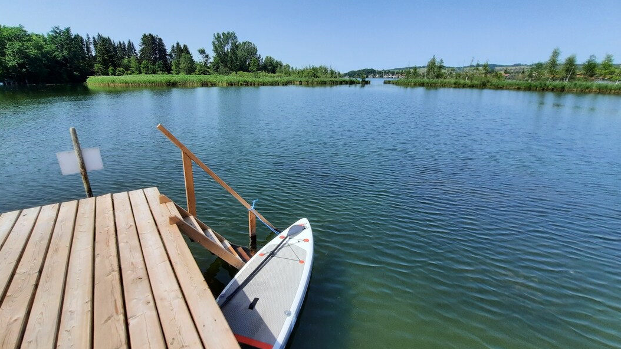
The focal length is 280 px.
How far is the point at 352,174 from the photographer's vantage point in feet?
40.1

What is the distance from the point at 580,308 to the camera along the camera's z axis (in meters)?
5.54

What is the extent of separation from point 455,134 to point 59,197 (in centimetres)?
2247

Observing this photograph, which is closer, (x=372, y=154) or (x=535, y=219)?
(x=535, y=219)

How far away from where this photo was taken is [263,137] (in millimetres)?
18444

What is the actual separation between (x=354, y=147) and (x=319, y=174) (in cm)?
525

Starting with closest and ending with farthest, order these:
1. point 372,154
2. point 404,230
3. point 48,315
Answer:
point 48,315, point 404,230, point 372,154

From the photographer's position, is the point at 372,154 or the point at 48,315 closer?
the point at 48,315

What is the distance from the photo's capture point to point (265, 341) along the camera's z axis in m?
3.74

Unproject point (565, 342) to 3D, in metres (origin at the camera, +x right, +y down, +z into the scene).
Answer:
(4.17, 2.75, 4.83)

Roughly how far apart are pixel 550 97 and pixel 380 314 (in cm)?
5834

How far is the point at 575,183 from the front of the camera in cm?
1181

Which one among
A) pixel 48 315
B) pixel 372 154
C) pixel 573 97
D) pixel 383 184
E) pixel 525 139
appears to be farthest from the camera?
pixel 573 97

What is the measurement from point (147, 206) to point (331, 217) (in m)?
4.99

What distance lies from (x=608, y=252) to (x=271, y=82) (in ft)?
242

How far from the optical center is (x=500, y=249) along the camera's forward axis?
23.9ft

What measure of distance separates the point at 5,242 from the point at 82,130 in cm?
1872

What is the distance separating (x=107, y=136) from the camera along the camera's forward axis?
57.6ft

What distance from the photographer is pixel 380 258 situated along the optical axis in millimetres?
6807

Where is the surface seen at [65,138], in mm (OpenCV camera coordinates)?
(-15040, -2223, 16742)

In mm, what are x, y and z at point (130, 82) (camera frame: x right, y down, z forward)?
(-37725, -19255, 57928)

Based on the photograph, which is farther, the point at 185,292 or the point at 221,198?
the point at 221,198

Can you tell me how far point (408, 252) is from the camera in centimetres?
708
